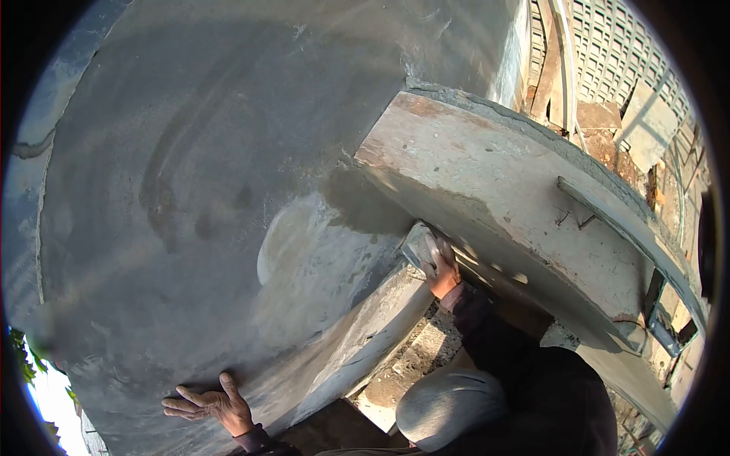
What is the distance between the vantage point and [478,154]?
0.202 meters

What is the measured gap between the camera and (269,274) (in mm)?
267

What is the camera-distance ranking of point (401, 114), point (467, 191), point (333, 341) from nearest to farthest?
1. point (467, 191)
2. point (401, 114)
3. point (333, 341)

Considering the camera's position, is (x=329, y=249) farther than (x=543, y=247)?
Yes

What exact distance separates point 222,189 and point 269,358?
316 millimetres

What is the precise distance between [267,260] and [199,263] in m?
0.087

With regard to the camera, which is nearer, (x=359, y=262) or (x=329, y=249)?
(x=329, y=249)

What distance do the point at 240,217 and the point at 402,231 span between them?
37.6 centimetres

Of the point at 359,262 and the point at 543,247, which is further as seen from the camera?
the point at 359,262

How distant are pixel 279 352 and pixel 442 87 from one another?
1.615ft

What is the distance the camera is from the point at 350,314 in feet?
1.783

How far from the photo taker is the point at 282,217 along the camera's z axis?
24.0 centimetres

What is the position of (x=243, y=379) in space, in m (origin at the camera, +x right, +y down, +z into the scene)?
(-0.201, 0.232, 0.318)

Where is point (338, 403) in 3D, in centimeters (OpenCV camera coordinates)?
(-11.4, 87.4, 107.7)

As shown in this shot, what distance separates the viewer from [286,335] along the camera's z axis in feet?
1.204

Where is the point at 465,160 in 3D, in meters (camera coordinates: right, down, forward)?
(0.107, -0.085, 0.208)

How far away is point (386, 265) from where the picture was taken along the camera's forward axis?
55.4 centimetres

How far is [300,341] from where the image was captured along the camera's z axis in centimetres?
41.9

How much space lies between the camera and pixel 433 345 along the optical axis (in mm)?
1639

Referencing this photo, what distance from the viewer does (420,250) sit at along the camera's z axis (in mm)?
469

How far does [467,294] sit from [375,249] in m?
0.203

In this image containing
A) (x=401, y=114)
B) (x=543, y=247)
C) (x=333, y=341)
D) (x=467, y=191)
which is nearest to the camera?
(x=543, y=247)

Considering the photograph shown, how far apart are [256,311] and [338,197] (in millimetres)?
186
